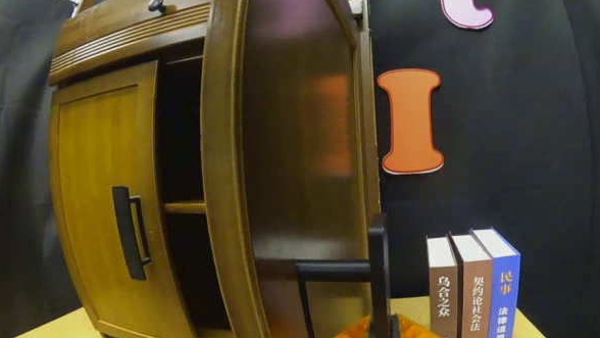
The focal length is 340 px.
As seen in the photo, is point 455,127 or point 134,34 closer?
point 134,34

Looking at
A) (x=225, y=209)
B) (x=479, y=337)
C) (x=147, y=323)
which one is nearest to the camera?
(x=225, y=209)

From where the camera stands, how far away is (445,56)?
2.578 feet

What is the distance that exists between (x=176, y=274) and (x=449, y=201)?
68.2 cm

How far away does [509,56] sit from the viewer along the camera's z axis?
0.735 meters

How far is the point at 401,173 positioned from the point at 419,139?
111mm

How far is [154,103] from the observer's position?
1.385 ft

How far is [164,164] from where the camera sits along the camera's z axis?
1.481 feet

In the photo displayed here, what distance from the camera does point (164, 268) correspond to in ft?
1.412

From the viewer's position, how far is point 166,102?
0.456 m

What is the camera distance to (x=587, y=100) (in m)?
0.668

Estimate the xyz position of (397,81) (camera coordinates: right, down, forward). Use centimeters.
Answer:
(25.0, -26.6, 80.6)

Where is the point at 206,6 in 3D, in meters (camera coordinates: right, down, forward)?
(-0.142, -0.247, 0.387)

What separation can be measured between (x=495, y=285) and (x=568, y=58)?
843 millimetres

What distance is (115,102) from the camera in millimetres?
438

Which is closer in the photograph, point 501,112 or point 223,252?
point 223,252

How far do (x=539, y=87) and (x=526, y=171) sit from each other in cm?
28.4

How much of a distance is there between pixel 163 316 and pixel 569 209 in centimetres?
103.7

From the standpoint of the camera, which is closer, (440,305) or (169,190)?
(440,305)

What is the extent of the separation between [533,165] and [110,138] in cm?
97.4

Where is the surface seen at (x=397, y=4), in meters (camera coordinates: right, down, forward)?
(0.263, -0.557, 0.823)

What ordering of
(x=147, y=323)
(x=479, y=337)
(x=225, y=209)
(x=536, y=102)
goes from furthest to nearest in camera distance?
(x=536, y=102)
(x=147, y=323)
(x=479, y=337)
(x=225, y=209)

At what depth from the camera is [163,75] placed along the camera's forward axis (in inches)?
17.31
